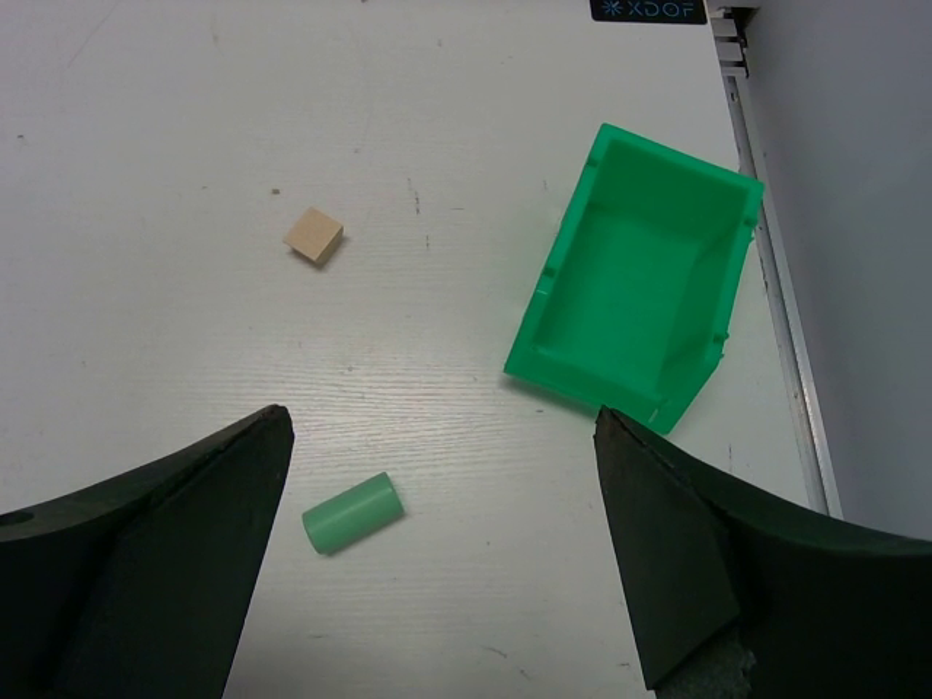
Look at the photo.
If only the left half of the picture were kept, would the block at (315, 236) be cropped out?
no
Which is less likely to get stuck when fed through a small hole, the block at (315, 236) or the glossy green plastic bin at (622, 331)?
the block
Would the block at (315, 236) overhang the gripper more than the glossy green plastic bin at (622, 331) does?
no
